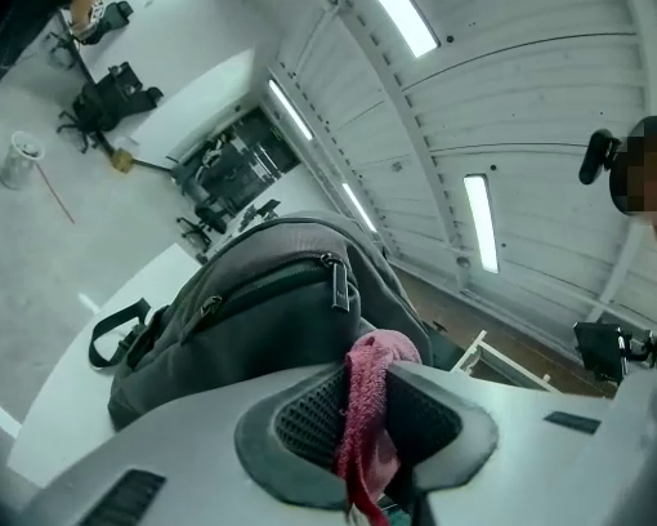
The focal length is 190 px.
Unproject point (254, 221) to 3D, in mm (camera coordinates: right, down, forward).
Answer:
(-732, -409, 1883)

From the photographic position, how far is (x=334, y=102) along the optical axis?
8.420 feet

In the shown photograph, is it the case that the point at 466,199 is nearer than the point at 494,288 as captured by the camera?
Yes

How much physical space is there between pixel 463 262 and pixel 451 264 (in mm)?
1165

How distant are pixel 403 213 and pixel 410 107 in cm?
196.8

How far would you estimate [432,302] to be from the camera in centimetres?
331.3

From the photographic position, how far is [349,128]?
279.0 centimetres

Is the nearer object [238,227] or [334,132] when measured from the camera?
[238,227]

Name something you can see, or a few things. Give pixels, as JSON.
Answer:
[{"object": "pink cloth", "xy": [380, 356]}]

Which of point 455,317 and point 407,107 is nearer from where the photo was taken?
point 407,107

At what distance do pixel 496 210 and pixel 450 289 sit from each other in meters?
1.936

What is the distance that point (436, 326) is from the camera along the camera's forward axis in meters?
2.714

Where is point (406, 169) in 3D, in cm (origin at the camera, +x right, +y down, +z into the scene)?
(107.5, -135.6, 247.6)

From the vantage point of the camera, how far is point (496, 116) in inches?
39.01

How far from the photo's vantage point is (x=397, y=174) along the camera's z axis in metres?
2.725

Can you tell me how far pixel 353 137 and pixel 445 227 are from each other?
82.29 inches

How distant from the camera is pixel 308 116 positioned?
3179 millimetres

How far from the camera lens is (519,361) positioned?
5.598ft
